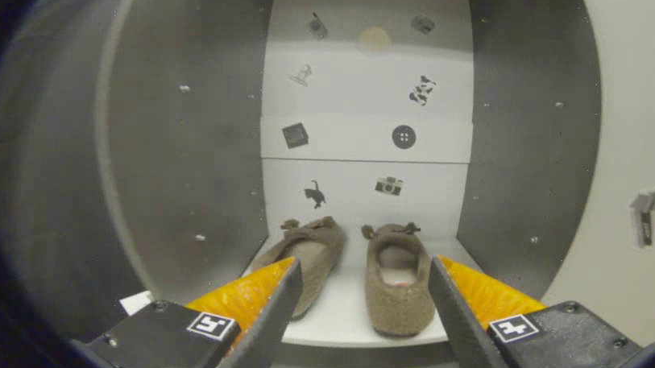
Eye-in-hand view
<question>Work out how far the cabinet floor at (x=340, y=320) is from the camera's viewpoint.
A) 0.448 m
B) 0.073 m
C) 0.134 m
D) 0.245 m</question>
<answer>D</answer>
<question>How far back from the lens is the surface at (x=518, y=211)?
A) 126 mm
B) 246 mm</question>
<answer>B</answer>
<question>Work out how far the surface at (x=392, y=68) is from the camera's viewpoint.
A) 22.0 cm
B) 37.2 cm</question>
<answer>B</answer>
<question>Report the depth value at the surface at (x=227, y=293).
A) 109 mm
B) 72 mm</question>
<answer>A</answer>
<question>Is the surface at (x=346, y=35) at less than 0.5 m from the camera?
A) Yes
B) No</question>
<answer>A</answer>
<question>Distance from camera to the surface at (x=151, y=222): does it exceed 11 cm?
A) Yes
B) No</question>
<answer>A</answer>
